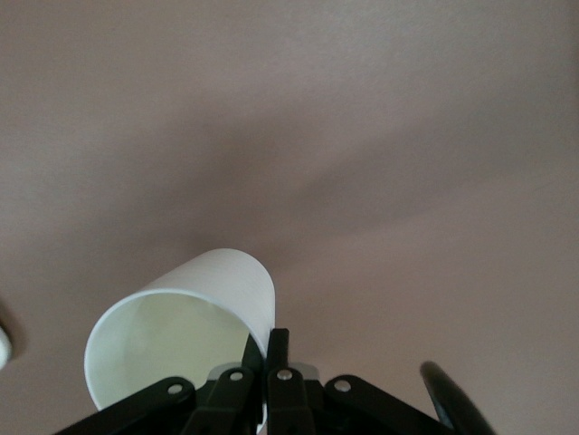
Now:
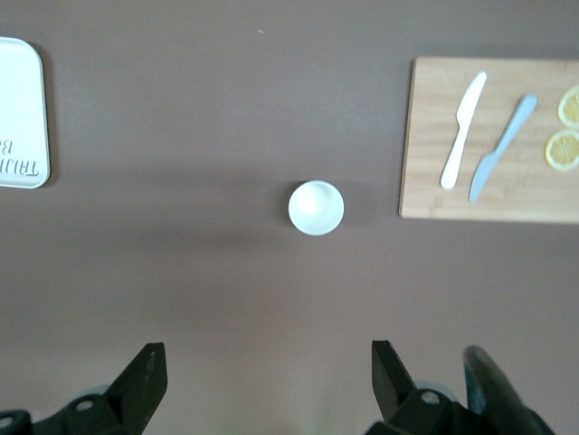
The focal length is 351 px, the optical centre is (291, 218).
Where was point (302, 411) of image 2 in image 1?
out of view
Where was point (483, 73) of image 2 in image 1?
out of view
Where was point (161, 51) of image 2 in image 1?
[63, 64]
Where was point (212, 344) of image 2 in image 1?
out of view
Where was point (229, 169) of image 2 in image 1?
[277, 217]
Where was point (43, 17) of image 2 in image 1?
out of view
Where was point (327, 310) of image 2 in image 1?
[515, 359]
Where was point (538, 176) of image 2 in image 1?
out of view
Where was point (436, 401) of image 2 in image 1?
on the gripper
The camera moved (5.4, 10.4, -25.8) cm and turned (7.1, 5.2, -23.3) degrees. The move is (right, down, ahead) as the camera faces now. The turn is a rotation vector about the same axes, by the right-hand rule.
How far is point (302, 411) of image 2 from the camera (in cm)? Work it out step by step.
Match in image 1: out of view, so can't triangulate
Estimated depth ≈ 65.5 cm
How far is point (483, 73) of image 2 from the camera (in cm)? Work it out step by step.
Match in image 1: out of view, so can't triangulate
Estimated depth ≈ 50.6 cm
